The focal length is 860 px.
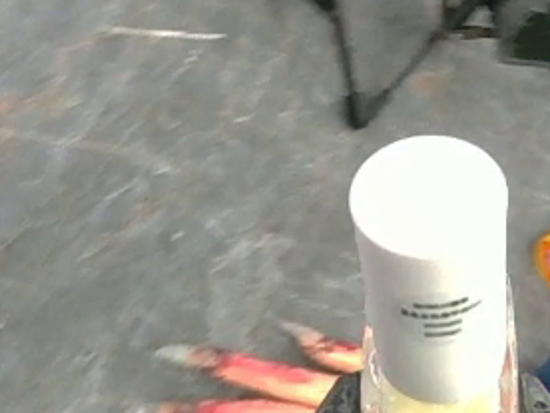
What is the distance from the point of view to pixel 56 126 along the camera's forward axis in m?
0.469

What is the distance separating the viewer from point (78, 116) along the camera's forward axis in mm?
476

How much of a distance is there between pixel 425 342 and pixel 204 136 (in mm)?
411

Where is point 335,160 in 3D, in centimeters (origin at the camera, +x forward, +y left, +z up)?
(51.8, -3.8, 2.7)

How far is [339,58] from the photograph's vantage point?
559 mm

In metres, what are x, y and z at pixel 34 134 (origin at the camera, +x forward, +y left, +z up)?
(0.462, 0.114, 0.034)

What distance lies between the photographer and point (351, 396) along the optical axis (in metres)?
0.125

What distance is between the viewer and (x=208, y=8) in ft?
1.779

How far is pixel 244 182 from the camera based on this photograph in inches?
19.24

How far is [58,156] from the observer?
46.0 cm

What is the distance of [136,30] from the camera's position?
51.6 cm

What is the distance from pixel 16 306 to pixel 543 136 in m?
0.361

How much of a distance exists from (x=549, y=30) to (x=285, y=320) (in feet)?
1.039

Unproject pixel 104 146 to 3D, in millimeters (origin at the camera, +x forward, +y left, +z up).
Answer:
(471, 83, 29)

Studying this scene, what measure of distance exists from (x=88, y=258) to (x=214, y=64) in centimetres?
14.6

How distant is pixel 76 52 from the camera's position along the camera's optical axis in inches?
19.47
